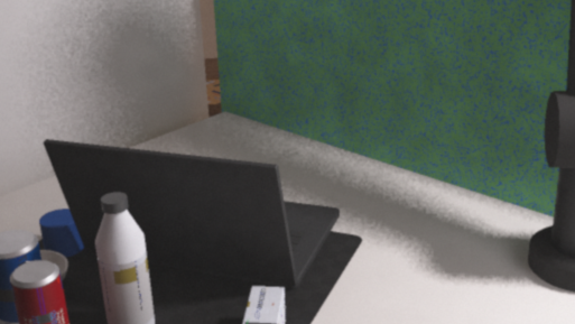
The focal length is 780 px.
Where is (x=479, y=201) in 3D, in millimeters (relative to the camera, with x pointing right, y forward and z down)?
(292, 1236, 60)

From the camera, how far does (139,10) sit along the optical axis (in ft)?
4.935

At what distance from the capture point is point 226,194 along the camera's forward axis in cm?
94.7

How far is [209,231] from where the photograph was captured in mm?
1002

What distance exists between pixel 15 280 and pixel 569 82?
0.677m

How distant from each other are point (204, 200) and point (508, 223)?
0.469 metres

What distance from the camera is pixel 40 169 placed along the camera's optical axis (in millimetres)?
1434

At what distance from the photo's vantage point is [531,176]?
1185 mm

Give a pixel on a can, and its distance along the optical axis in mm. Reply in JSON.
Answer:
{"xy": [43, 321], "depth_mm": 824}

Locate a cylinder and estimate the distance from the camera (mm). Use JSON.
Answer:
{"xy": [59, 232], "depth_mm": 1095}

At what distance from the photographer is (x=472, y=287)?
102.0cm

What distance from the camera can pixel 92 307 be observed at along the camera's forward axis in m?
0.996

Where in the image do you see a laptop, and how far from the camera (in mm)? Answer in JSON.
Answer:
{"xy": [196, 210], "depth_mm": 983}

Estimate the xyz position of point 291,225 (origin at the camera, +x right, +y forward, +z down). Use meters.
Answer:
(0.006, 1.156, 0.094)

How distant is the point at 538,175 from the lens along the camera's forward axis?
1.177 metres
